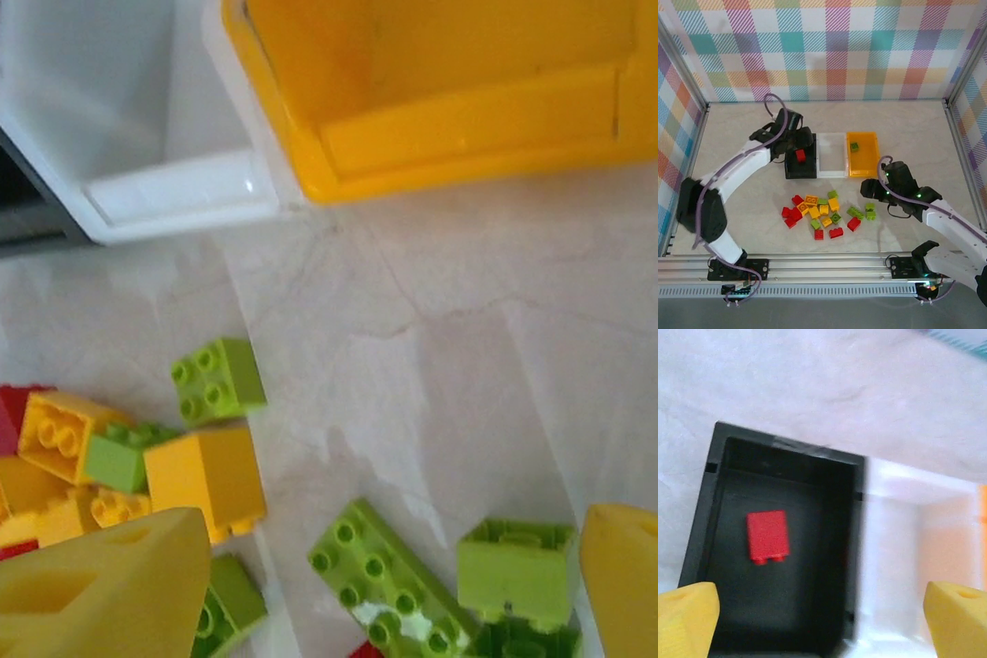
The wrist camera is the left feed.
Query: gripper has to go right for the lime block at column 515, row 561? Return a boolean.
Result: true
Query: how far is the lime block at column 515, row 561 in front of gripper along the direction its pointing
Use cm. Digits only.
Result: 4.0
